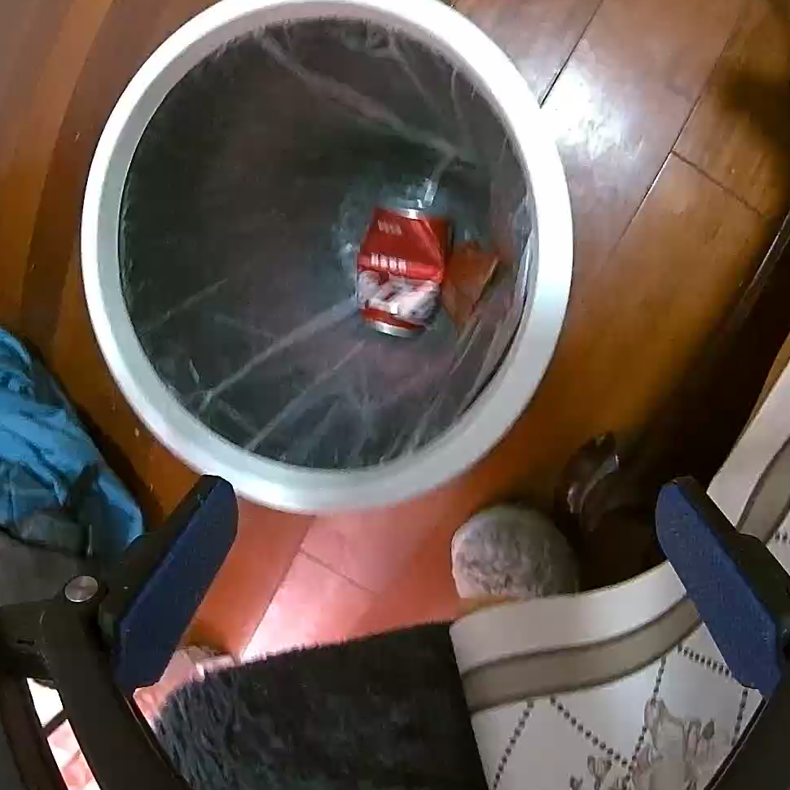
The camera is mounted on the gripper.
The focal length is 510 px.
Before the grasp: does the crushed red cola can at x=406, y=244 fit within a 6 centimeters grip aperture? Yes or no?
No
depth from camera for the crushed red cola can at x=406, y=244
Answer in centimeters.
39.5
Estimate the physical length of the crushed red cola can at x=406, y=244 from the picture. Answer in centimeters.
10.2
